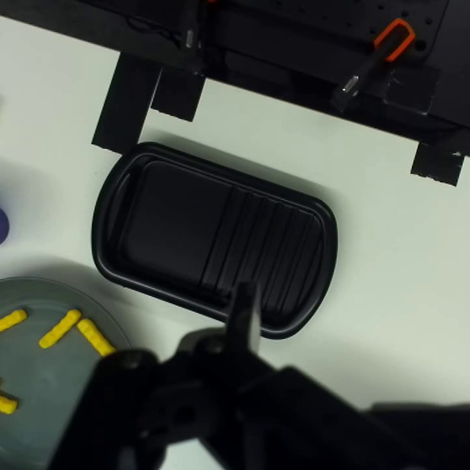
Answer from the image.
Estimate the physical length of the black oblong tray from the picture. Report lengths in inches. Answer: Tip to tip, the black oblong tray measures about 10.2 in.
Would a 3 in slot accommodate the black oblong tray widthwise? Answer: no
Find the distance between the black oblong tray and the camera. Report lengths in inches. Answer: The black oblong tray sits 20.8 in from the camera.
